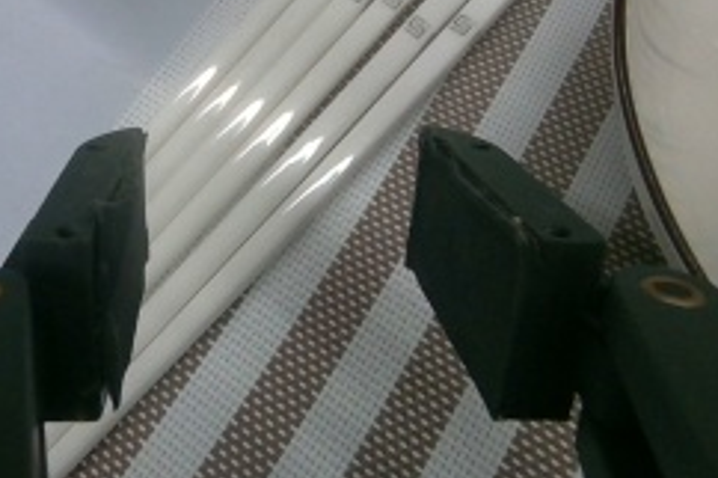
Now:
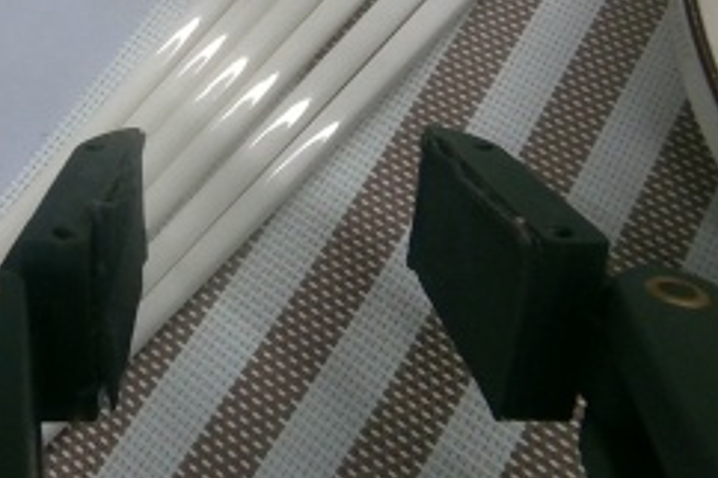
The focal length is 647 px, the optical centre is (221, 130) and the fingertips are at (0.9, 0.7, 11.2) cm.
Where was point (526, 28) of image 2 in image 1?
[491, 105]
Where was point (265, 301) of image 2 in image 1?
[265, 345]
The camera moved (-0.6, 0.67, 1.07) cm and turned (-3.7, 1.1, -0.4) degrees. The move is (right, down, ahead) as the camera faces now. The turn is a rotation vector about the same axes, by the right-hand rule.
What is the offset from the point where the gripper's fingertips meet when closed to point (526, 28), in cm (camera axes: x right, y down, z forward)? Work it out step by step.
Same point in image 1: (491, 105)
Lens distortion: small
Corrected for the turn = (491, 105) rotated by (3.7, -1.1, 0.4) degrees = (478, 65)
Parallax in x = 478 - 526 = -48 px
Pixels from centre = 478 - 221 = 257 px
Depth = (focal length · move right - pixels from centre · move ahead) / parallax = (647 · (-0.6) - 257 · 1.07) / (-48) = (-388.2 - 274.99) / (-48) = -663.19 / (-48) = 13.8 cm
Right of the camera = (x - centre x) · depth / focal length = (526 - 221) · 13.8 / 647 = 6.5 cm
Down from the camera = (y - centre y) · depth / focal length = (28 - 130) · 13.8 / 647 = -2.2 cm
From the fingertips = (right, down, depth) - fingertips = (6.5, -2.2, 13.8) - (0.9, 0.7, 11.2) = (5.6, -2.9, 2.6) cm
Between the fingers? no
